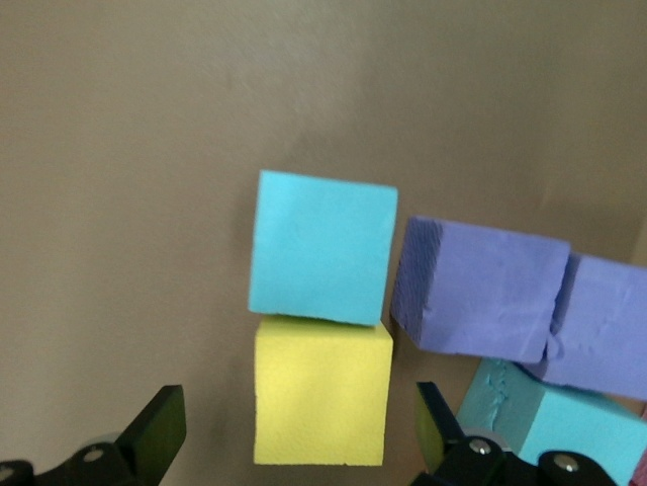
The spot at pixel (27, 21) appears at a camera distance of 204 millimetres.
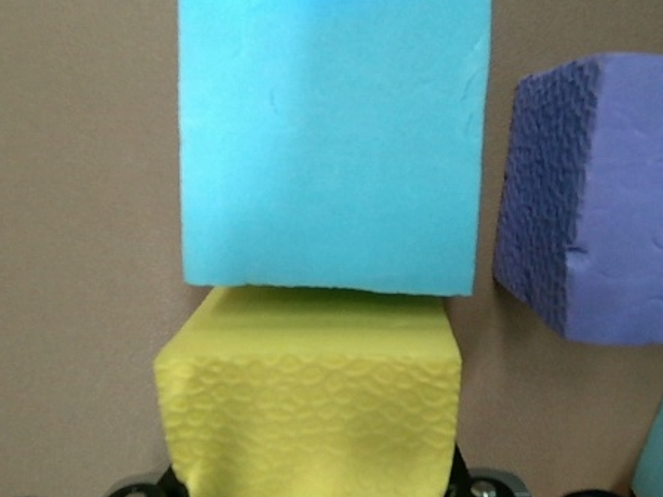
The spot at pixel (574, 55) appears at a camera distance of 160 millimetres.
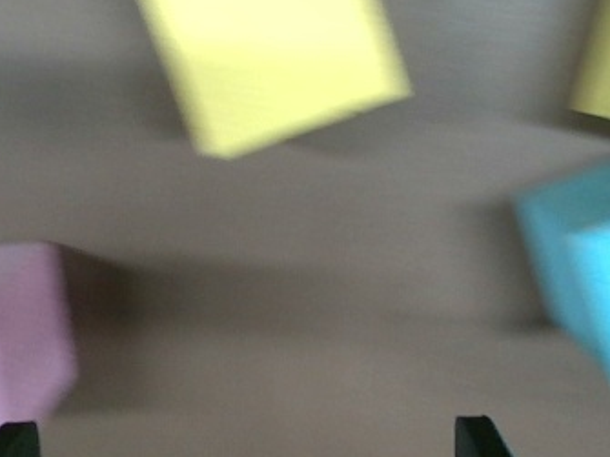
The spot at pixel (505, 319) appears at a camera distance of 289 millimetres.
